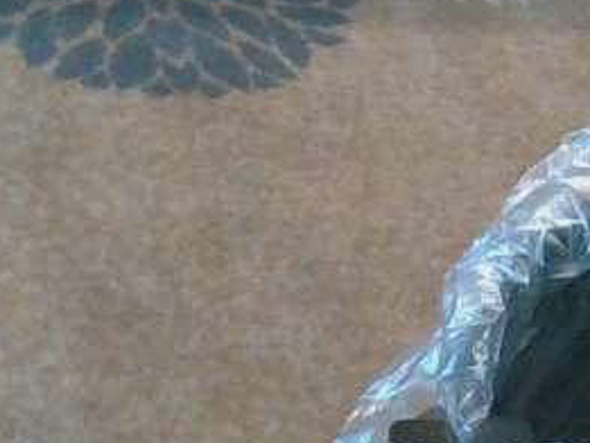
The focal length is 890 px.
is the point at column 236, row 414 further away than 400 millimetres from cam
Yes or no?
yes
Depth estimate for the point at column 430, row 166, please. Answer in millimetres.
680 millimetres
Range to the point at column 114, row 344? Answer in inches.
21 inches
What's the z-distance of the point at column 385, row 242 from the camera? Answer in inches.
24 inches
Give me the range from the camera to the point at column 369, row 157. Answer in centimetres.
67 centimetres
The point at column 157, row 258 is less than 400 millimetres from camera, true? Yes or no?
no
